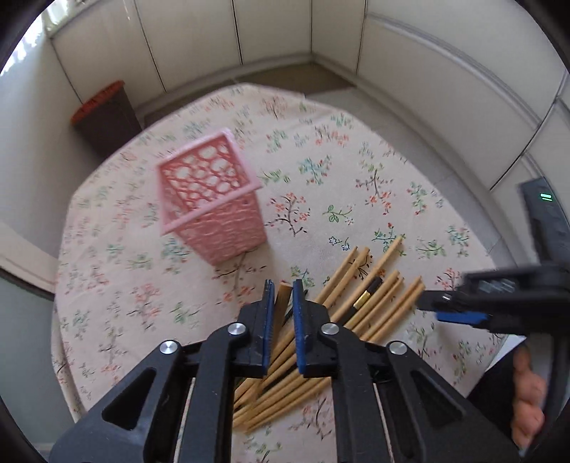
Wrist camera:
Operator: Give me the range from the camera to point column 276, row 115. A rough figure will do.
Robot: 14 inches
Operator: Say the depth of point column 268, row 391. A rough figure will do.
Robot: 7 inches
Operator: What distance is there between point column 437, row 161 and point column 316, row 125? A rough figure will do.
Robot: 25 inches
Operator: Let me know the depth of point column 316, row 125. A rough figure will do.
Robot: 14 inches
Operator: From where this photo was taken, how far away is point column 376, row 242? A rough figure will do.
Robot: 10 inches
Operator: How far into the scene is point column 150, row 185, counting from the camera? A rough figure will do.
Robot: 12 inches
